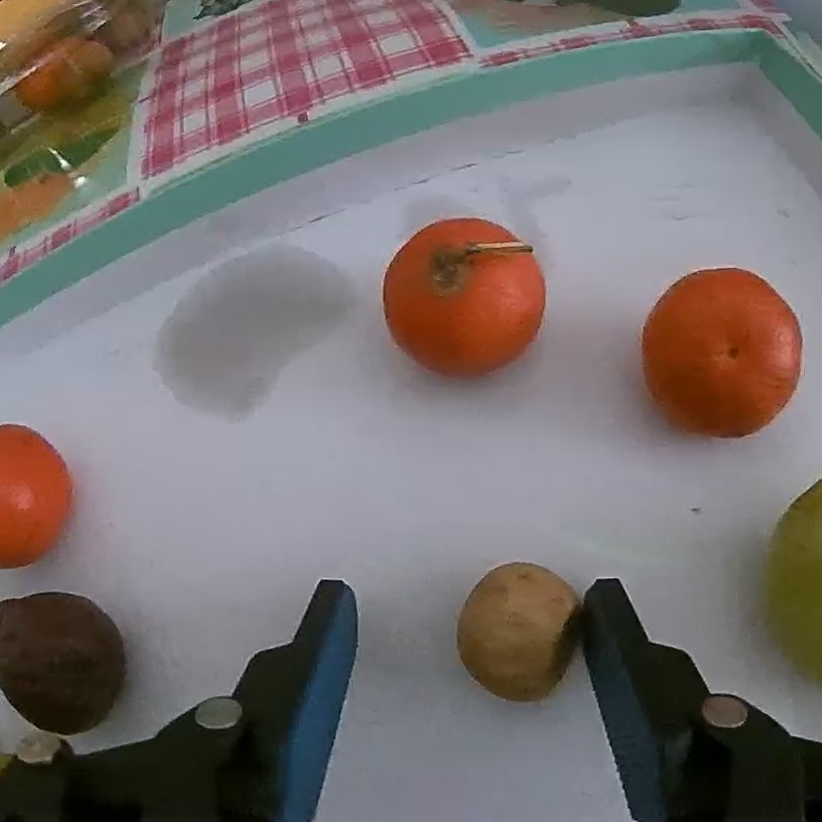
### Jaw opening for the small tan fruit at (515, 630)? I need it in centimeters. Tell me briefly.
Roughly 2.2 cm.

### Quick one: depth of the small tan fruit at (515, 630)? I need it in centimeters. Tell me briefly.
The small tan fruit at (515, 630) sits about 10.7 cm away.

